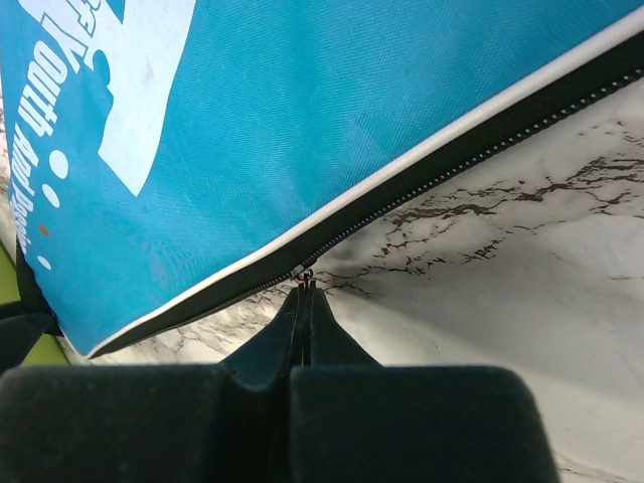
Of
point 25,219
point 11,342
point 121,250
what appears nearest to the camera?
point 121,250

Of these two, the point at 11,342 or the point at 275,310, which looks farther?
the point at 11,342

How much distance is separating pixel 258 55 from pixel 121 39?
5.6cm

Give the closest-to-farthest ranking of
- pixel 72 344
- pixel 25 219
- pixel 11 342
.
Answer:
pixel 25 219 → pixel 11 342 → pixel 72 344

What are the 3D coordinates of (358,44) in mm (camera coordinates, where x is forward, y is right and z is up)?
(92, 8, 47)

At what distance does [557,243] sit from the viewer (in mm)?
101

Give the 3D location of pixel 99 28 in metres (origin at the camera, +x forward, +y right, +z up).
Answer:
(0.131, -0.076, 0.072)

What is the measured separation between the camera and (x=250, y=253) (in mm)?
137

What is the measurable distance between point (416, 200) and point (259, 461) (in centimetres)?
8.5

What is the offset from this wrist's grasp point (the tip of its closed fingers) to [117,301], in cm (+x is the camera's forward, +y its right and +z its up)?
(5.9, -10.4, -1.1)

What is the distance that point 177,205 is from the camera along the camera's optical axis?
0.484ft

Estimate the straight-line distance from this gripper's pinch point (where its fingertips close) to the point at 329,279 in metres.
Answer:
0.01

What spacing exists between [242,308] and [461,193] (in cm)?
13.2

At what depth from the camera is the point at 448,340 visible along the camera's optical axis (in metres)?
0.14

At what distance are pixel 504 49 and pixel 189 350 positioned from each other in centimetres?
25.3

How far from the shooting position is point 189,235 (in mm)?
151

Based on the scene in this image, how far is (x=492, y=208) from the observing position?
0.11 m

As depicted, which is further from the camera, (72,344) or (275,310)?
(72,344)

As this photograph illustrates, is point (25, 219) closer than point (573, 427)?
No

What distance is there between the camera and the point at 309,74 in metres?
0.10

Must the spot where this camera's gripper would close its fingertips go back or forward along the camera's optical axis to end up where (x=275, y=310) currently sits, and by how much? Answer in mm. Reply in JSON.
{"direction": "forward", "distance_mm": 38}

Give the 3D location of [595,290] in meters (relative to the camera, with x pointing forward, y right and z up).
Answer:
(0.100, 0.070, -0.012)

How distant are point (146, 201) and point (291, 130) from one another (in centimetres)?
7.8

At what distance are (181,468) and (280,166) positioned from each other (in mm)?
96

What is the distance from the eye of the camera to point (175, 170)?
0.460 ft

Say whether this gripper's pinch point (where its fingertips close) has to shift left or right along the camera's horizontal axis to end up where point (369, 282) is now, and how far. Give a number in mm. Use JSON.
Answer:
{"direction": "right", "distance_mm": 22}

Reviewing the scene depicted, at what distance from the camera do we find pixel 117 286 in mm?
200
